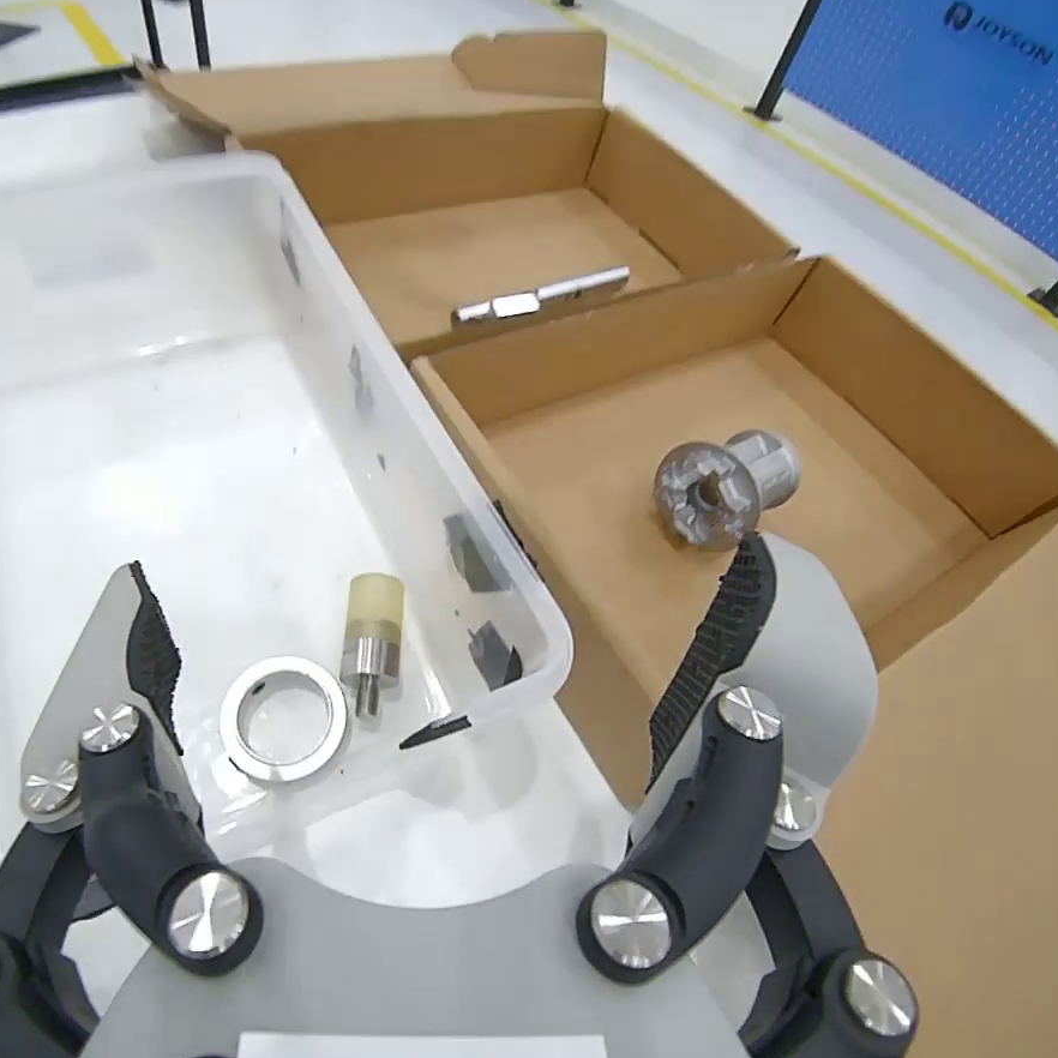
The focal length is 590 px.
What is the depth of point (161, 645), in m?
0.106
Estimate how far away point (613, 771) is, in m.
0.234
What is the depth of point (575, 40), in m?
0.471
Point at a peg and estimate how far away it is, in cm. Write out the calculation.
Pixel: (371, 631)
Edge pixels: (367, 719), (376, 573)
Apparent size = √((376 − 367)² + (719 − 573)²) = 146 px
Real size ≈ 6.2 cm
Distance = focal length × real size / apparent size = 590 × 6.2 / 146 = 25.1 cm
